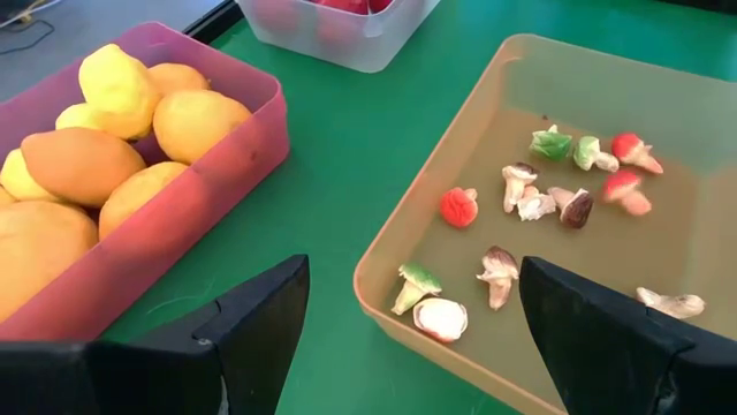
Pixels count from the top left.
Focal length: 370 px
Check the distance from my fingertips to the tan tray at [551, 82]. I need it in cm. Number only.
=> 27.1
Check the distance from my fingertips to the pink basket at [73, 310]. I need it in cm. Number only.
=> 23.0
Check the distance from my fingertips to the red-capped mushroom at [623, 182]. I need it in cm. Number only.
=> 24.4
